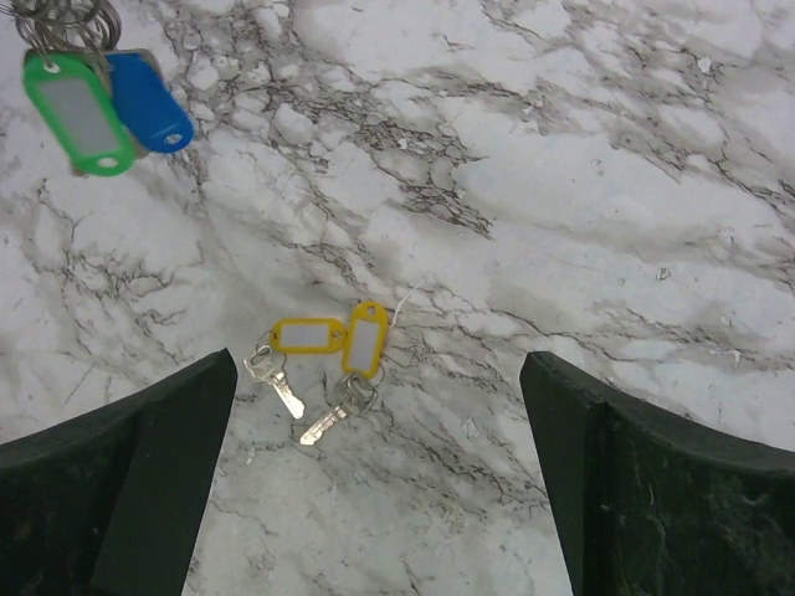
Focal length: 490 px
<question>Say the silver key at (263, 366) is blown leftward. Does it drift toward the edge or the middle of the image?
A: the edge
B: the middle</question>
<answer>A: the edge</answer>
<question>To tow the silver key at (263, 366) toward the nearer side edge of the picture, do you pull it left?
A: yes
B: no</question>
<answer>A: yes</answer>
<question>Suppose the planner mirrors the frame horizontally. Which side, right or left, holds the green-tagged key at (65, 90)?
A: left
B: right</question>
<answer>B: right</answer>
